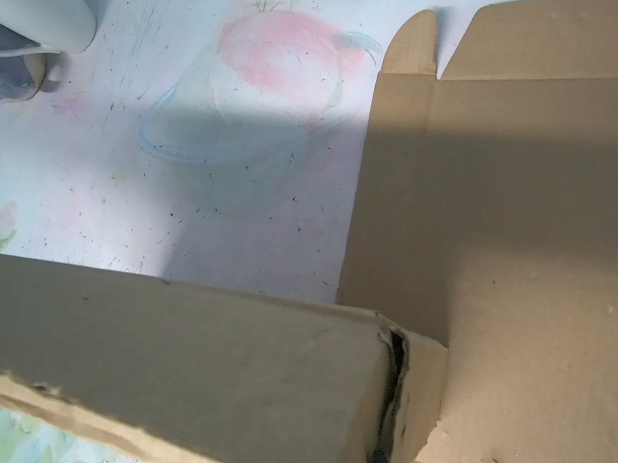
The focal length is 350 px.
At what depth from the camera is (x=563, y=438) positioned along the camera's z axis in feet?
0.62

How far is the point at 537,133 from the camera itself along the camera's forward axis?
0.773 ft

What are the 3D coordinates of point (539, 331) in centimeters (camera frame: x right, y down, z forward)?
(15.1, 6.1, 20.8)

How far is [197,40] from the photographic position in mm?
418

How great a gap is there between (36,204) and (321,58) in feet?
1.28

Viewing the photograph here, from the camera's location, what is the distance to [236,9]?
40.1 cm

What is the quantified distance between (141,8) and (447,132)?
0.40m

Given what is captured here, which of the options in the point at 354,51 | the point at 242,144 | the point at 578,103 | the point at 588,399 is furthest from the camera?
the point at 242,144

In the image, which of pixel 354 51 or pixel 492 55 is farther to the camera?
pixel 354 51

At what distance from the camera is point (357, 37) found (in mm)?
325

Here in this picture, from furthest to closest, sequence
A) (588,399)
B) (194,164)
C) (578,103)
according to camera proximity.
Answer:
(194,164) → (578,103) → (588,399)

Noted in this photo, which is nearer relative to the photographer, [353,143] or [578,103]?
[578,103]

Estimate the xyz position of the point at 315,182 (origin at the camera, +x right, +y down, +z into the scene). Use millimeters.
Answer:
(8, -38, 314)

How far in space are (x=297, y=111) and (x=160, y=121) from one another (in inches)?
6.61

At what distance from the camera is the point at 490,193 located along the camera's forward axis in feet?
0.79

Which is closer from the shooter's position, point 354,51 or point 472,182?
point 472,182

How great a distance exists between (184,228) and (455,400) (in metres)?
0.29

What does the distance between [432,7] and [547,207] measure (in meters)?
0.18

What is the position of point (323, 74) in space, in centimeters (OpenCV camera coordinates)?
(1.6, -13.1, 33.4)

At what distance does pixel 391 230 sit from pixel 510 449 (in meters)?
0.16

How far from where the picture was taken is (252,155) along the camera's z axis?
0.35m

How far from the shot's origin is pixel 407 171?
27.5 centimetres

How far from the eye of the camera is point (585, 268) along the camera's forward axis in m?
0.20
